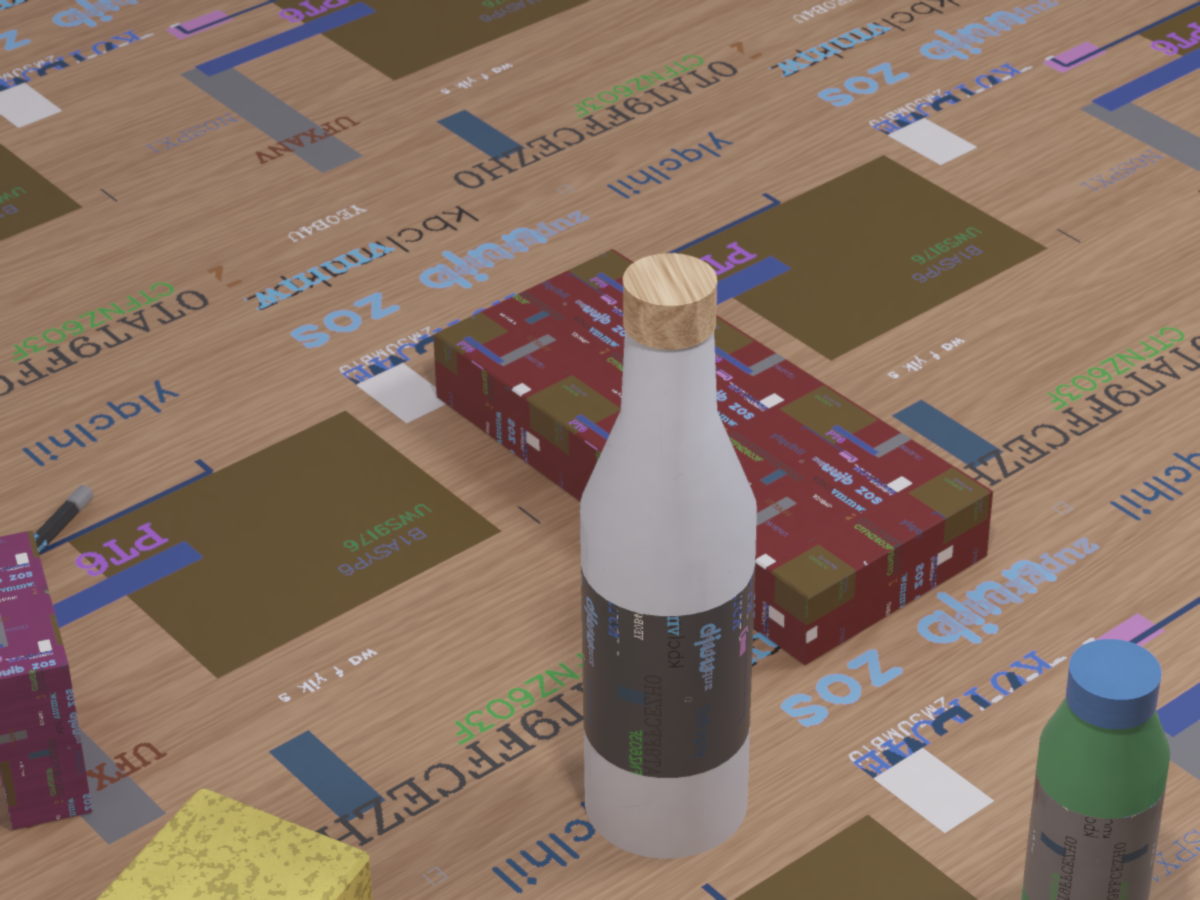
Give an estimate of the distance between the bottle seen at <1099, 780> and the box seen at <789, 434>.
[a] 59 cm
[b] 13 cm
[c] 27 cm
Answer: c
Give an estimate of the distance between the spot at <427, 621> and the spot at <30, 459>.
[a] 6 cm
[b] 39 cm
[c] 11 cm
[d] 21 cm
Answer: d
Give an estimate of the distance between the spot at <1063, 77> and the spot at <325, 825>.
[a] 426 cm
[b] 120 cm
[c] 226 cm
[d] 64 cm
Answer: d
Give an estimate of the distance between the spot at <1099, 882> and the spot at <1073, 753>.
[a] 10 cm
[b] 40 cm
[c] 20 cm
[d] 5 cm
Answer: d
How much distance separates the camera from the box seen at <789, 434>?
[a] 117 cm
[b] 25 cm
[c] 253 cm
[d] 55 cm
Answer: a
